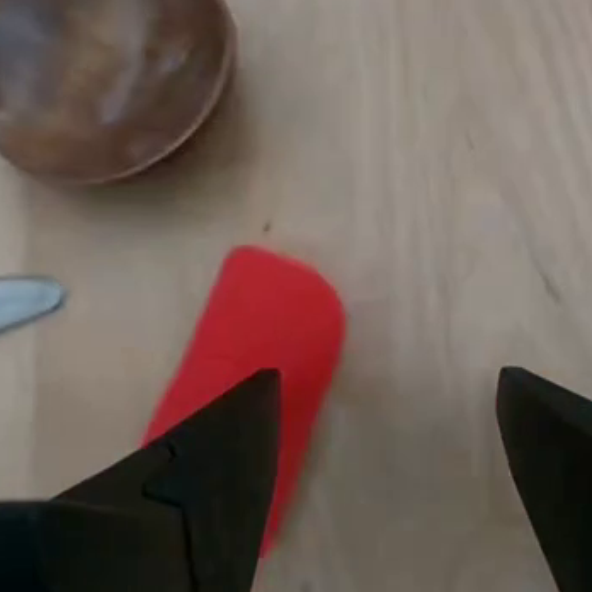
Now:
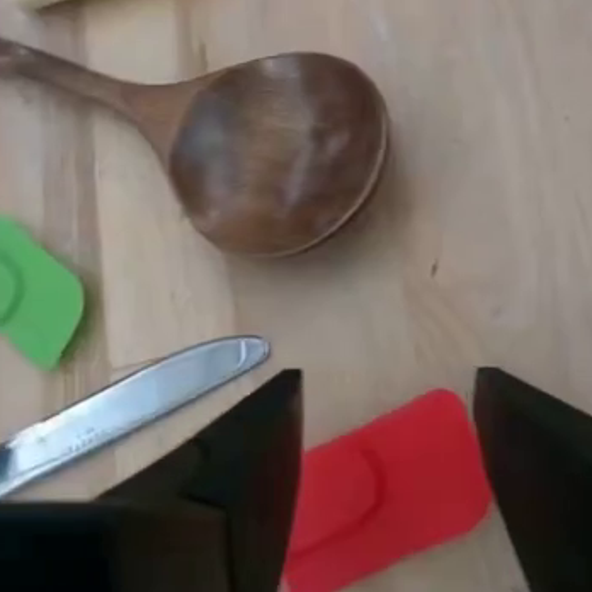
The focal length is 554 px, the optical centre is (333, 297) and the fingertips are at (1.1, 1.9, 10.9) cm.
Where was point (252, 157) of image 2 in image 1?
[66, 63]
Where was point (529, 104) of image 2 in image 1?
[391, 71]
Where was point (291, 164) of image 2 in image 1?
[113, 79]
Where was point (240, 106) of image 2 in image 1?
[61, 0]
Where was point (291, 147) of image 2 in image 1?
[116, 59]
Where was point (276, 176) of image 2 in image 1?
[92, 90]
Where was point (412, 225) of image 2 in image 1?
[249, 176]
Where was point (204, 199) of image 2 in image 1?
[0, 104]
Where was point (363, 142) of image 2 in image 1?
[199, 68]
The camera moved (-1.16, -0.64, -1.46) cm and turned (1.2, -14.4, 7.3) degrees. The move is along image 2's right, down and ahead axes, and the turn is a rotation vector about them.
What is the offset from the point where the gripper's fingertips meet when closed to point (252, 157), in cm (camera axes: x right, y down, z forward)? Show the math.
Same point in image 1: (66, 63)
Lens distortion: small
Corrected for the turn = (66, 63) rotated by (-1.2, 14.4, -7.3) degrees = (200, 120)
Shift in x = 200 - 252 = -52 px
Pixels from centre = 200 - 333 = -133 px
Depth = (focal length * move right - pixels from centre * move ahead) / shift = (554 * (-1.16) - (-133) * (-1.46)) / (-52) = (-642.64 - 194.18) / (-52) = -836.82 / (-52) = 16.1 cm
Right of the camera = (x - centre x) * depth / focal length = (252 - 333) * 16.1 / 554 = -2.4 cm
Down from the camera = (y - centre y) * depth / focal length = (157 - 297) * 16.1 / 554 = -4.1 cm
From the fingertips = (right, down, depth) - fingertips = (-2.4, -4.1, 16.1) - (1.1, 1.9, 10.9) = (-3.5, -6.0, 5.2) cm
Is that point where the fingertips would close? no
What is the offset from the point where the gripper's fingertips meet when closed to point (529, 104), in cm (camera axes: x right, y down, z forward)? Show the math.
Same point in image 1: (391, 71)
Lens distortion: small
Corrected for the turn = (391, 71) rotated by (-1.2, 14.4, -7.3) degrees = (506, 58)
Shift in y = 58 - 104 = -46 px
Pixels from centre = 58 - 297 = -239 px
Depth = (focal length * move down - pixels from centre * move ahead) / shift = (554 * (-0.64) - (-239) * (-1.46)) / (-46) = (-354.56 - 348.94) / (-46) = -703.5 / (-46) = 15.3 cm
Right of the camera = (x - centre x) * depth / focal length = (529 - 333) * 15.3 / 554 = 5.4 cm
Down from the camera = (y - centre y) * depth / focal length = (104 - 297) * 15.3 / 554 = -5.3 cm
From the fingertips = (right, down, depth) - fingertips = (5.4, -5.3, 15.3) - (1.1, 1.9, 10.9) = (4.3, -7.2, 4.4) cm
Is that point where the fingertips would close? no
